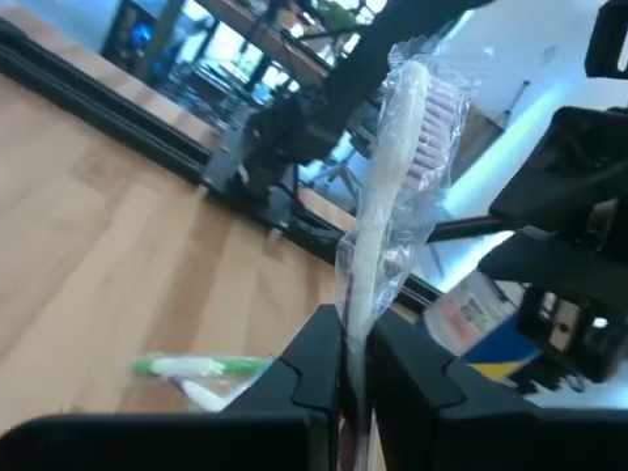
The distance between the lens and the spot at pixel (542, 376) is 72.7 centimetres.
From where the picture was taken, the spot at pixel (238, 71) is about 289.0 centimetres away.
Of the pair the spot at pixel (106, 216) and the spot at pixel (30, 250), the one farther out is the spot at pixel (106, 216).
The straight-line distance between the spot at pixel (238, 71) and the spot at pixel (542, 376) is 271.2 centimetres.
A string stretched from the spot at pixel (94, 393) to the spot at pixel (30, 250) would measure 12.8 centimetres.
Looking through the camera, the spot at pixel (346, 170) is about 308.3 centimetres away.
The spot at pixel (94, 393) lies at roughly 27.8 centimetres from the camera.
